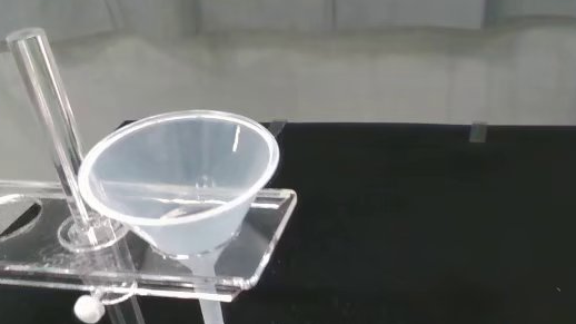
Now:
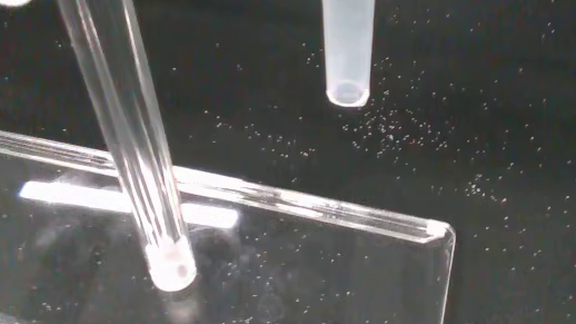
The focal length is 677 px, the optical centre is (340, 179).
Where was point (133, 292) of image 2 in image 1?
out of view
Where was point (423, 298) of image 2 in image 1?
out of view
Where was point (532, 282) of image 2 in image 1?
out of view
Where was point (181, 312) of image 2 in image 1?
out of view
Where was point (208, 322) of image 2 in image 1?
out of view
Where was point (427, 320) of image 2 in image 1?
out of view
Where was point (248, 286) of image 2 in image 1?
out of view
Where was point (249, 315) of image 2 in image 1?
out of view
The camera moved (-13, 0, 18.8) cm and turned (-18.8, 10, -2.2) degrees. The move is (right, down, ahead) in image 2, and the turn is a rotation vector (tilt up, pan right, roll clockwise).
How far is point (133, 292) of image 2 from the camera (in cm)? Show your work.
Same point in image 1: out of view, so can't triangulate
Depth ≈ 24.9 cm
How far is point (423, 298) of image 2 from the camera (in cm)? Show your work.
Same point in image 1: out of view, so can't triangulate
Depth ≈ 25.3 cm
